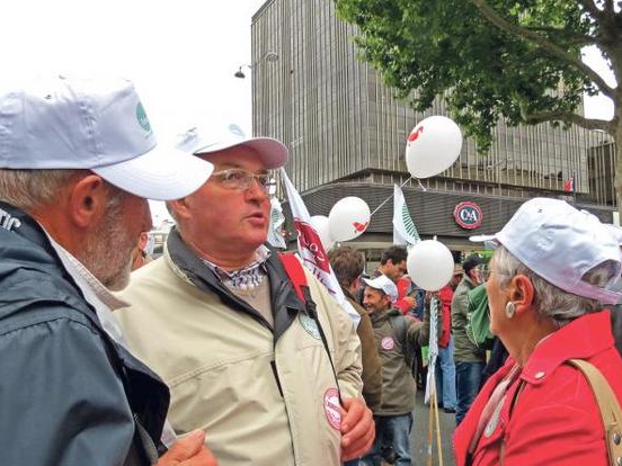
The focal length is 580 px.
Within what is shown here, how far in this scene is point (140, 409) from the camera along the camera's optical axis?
1158 millimetres

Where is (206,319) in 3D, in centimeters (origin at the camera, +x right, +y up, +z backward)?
(-33, -28, -187)

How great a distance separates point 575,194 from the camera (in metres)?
43.0

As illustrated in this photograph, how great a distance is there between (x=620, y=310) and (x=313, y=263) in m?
1.59

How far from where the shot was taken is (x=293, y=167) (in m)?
47.3

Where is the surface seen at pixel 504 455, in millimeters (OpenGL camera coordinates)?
(503, -580, -1445)

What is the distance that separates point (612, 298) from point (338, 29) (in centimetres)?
4248

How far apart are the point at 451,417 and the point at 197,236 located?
6686 mm

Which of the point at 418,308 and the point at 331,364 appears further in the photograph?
the point at 418,308

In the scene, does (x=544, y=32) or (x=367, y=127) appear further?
(x=367, y=127)

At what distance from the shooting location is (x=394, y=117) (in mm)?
38790

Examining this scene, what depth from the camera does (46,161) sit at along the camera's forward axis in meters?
1.13

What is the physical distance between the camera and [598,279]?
67.0 inches

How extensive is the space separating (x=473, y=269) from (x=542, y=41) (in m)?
5.92

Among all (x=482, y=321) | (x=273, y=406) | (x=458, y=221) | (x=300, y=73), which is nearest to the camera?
(x=273, y=406)

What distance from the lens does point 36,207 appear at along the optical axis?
1.14 meters

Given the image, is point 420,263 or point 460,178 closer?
point 420,263

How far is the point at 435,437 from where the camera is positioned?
665 centimetres

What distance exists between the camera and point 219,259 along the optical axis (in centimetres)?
219

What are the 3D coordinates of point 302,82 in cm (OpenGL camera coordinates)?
(-60, 1193, -4661)

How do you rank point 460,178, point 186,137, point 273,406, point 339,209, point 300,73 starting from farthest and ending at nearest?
point 300,73 > point 460,178 > point 339,209 > point 186,137 > point 273,406

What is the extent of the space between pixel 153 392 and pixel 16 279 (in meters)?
0.35

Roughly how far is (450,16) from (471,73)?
4.97 feet
